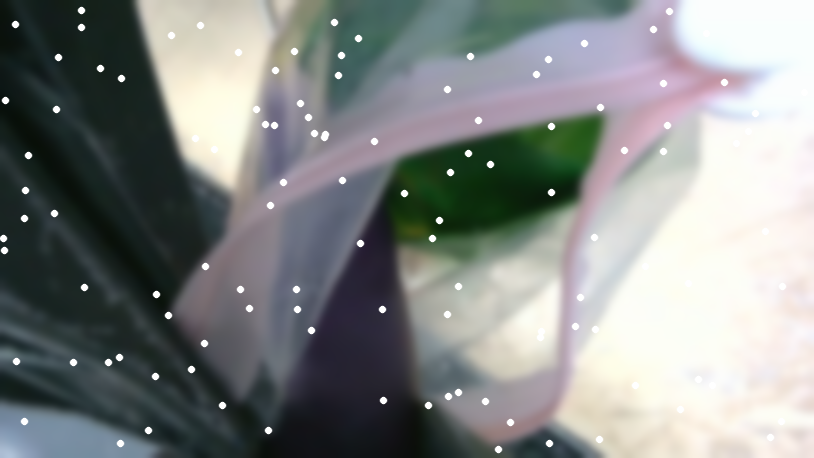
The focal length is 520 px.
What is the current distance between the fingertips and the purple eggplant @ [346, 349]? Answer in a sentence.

The fingertips are 42 millimetres from the purple eggplant @ [346, 349].

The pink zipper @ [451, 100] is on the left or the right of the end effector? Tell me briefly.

My answer: right.

